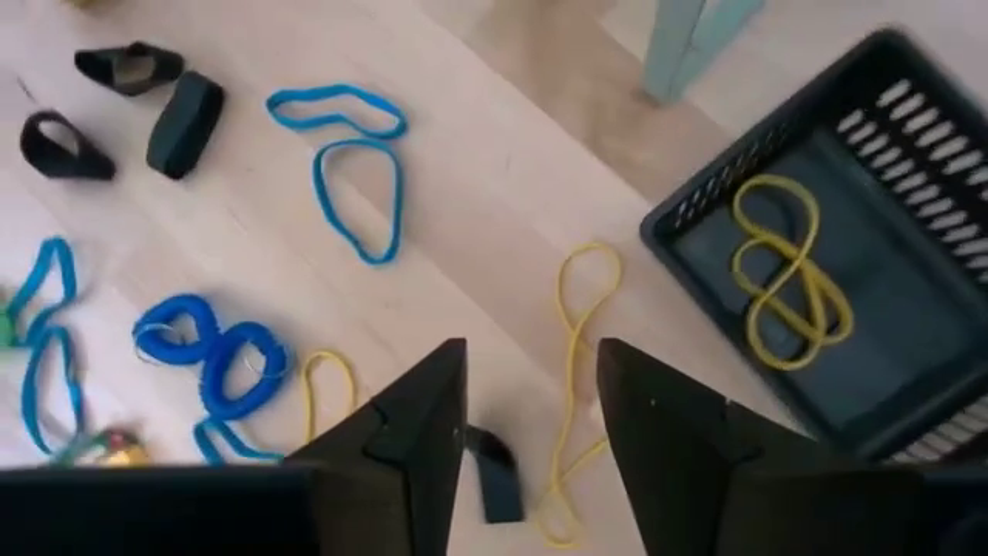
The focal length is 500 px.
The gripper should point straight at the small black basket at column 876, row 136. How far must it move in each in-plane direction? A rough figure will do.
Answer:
right: 6 in, up: 1 in
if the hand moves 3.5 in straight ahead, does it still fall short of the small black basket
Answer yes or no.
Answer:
yes
